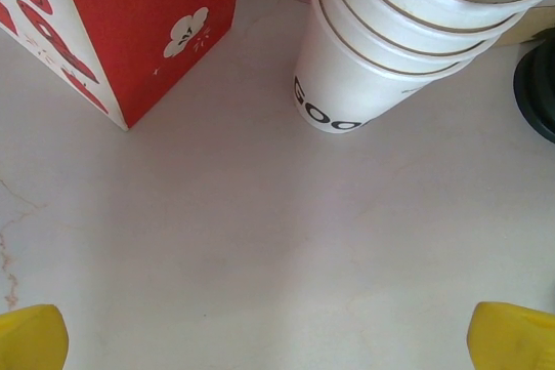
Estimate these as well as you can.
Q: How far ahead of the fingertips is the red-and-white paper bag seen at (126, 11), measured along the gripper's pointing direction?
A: 114 millimeters
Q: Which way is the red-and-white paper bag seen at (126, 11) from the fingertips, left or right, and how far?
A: left: 59 millimeters
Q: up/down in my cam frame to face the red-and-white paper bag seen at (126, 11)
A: up
